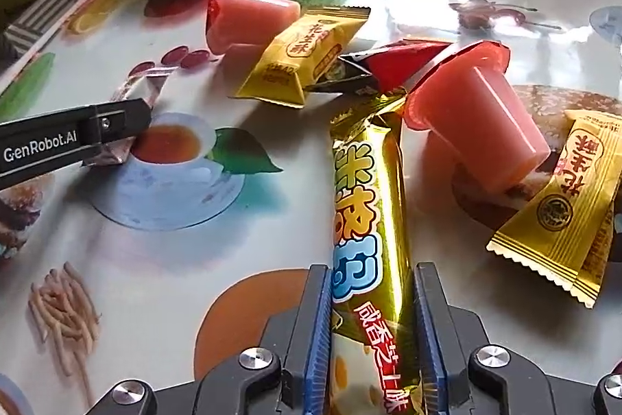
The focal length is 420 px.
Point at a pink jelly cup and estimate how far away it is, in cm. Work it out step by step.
Location: (465, 99)
Edges: (437, 65), (538, 166)
Apparent span = sqrt((538 - 437)^2 + (166 - 65)^2) = 143 px
Real span ≈ 4.7 cm
Depth = focal length * real span / apparent span = 420 * 4.7 / 143 = 13.8 cm
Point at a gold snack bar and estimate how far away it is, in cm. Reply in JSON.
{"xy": [549, 238], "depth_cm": 12.1}
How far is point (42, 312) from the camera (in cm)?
14.4
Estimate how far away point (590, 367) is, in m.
0.105
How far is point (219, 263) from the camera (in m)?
0.147
